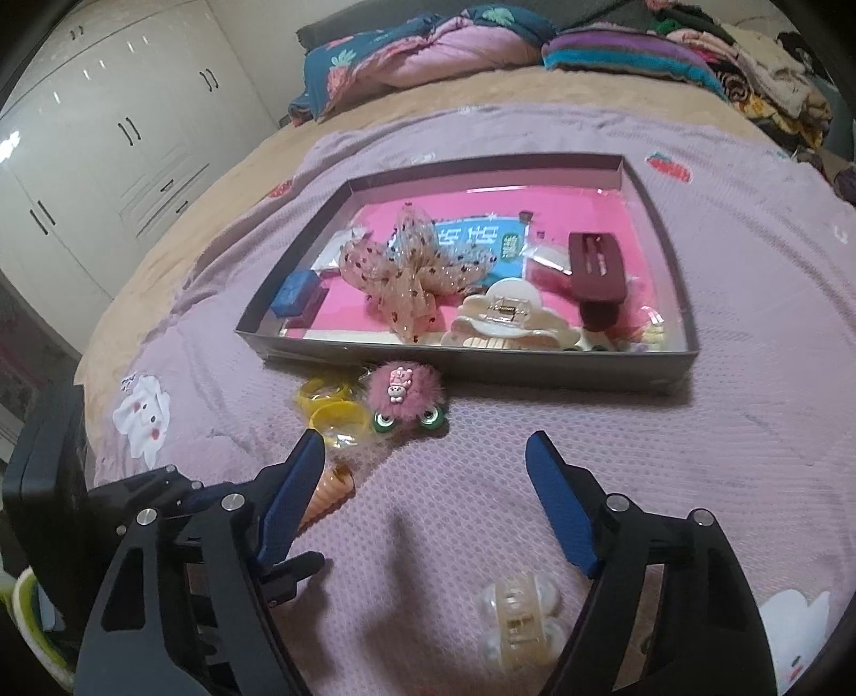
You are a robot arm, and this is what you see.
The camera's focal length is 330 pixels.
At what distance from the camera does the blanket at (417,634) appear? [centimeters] 11.4
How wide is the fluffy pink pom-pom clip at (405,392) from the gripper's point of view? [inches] 1.6
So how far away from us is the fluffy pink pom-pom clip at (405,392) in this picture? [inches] 6.5
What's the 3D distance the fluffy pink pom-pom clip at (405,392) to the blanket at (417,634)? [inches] 4.9
